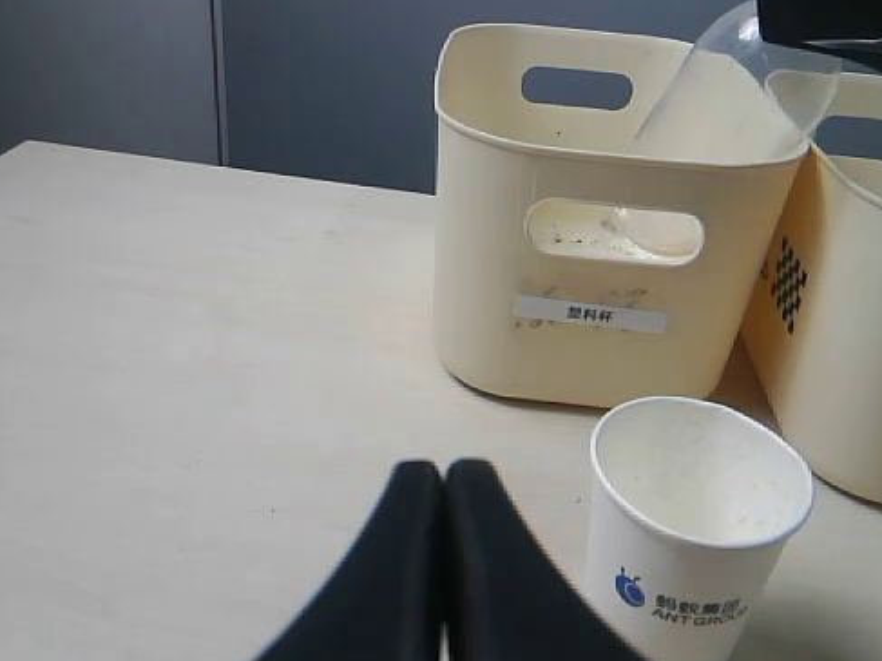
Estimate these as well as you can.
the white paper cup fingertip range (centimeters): 26.3
